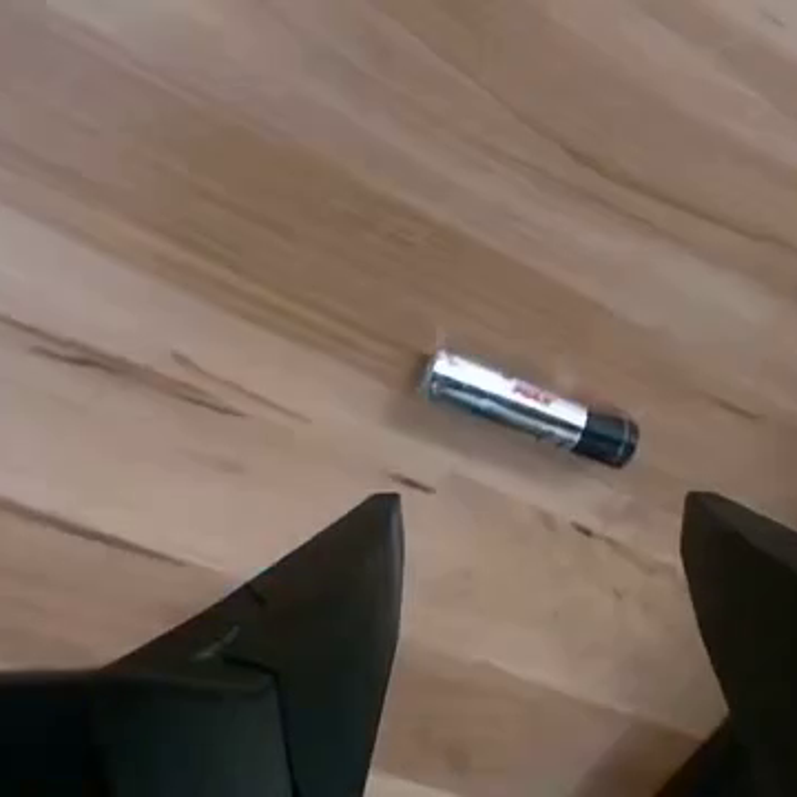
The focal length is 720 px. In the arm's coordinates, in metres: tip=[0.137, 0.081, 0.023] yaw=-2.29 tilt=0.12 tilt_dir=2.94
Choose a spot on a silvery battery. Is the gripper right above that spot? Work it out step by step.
Silvery battery: at (525, 410)
Where the gripper would land: (532, 428)
Gap right in the picture ≈ -0.002 m
Gap up in the picture ≈ 0.004 m
Picture right, in the arm's axes = (cos(yaw), sin(yaw)) = (cos(-2.29), sin(-2.29)) = (-0.659, -0.752)
Picture up, in the arm's axes = (-sin(yaw), cos(yaw)) = (0.752, -0.659)
Move = gap right × picture right + gap up × picture up = -0.002 × (-0.659, -0.752) + 0.004 × (0.752, -0.659) = (0.004, -0.001) m
Goal = tip + move = (0.137, 0.081) + (0.004, -0.001) = (0.141, 0.080) m
Length of the move = √(0.004² + (-0.001)²) = 0.004 m
Lined up (within 0.02 m)? 0.004 < 0.02, so yes
